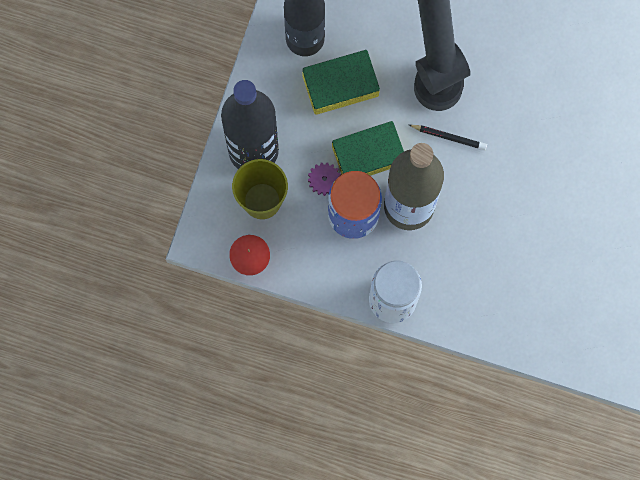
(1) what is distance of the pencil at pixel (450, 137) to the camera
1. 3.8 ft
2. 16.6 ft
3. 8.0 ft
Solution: 3.
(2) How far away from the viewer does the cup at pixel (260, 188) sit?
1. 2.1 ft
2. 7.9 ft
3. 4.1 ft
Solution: 2.
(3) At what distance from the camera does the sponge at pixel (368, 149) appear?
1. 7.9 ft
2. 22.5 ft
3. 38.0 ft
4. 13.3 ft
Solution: 1.
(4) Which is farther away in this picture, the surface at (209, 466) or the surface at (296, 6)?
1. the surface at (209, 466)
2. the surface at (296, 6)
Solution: 1.
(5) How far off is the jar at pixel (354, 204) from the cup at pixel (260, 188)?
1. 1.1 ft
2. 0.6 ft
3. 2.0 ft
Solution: 2.
